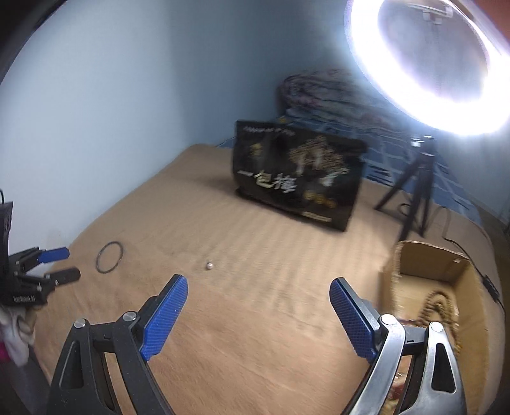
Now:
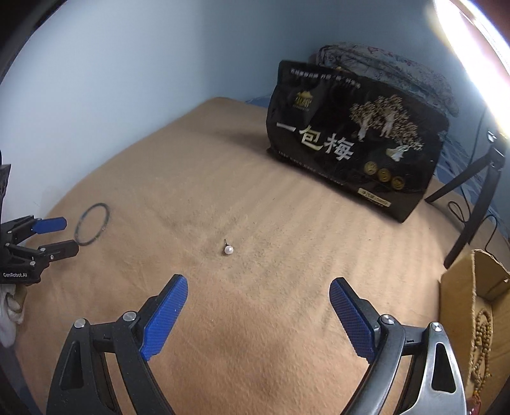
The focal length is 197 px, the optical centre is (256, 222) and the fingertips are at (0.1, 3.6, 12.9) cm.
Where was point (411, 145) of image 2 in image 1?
[339, 171]
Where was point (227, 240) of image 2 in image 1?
[209, 259]
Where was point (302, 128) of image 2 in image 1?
[256, 173]
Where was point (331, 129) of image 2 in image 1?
[278, 170]
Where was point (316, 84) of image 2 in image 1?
[263, 137]
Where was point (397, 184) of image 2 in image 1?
[330, 203]
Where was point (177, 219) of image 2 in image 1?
[173, 249]
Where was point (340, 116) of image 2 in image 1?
[283, 159]
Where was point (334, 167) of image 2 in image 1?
[283, 199]
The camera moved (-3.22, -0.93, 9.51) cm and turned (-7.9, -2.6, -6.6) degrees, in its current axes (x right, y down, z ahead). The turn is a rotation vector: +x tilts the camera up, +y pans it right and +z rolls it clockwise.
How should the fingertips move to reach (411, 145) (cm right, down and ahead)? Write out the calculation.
In image 1: (339, 171)
Lens distortion: too large to triangulate
Depth by eye ~ 16.1 cm
Right of the camera ~ 17.9 cm
Down from the camera ~ -8.9 cm
Offset = (right, down, depth) - fingertips = (17.9, -8.9, 16.1) - (0.1, 3.6, 12.9) = (17.8, -12.5, 3.2) cm
Between the fingers? no
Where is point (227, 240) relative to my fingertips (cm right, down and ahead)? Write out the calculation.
In image 1: (209, 259)
Lens distortion: too large to triangulate
Depth by eye ~ 19.5 cm
Right of the camera = (x - centre x) * depth / focal length = (227 - 256) * 19.5 / 197 = -2.9 cm
Down from the camera = (y - centre y) * depth / focal length = (240 - 222) * 19.5 / 197 = 1.8 cm
Offset = (right, down, depth) - fingertips = (-2.9, 1.8, 19.5) - (0.1, 3.6, 12.9) = (-3.0, -1.8, 6.6) cm
Between the fingers? no
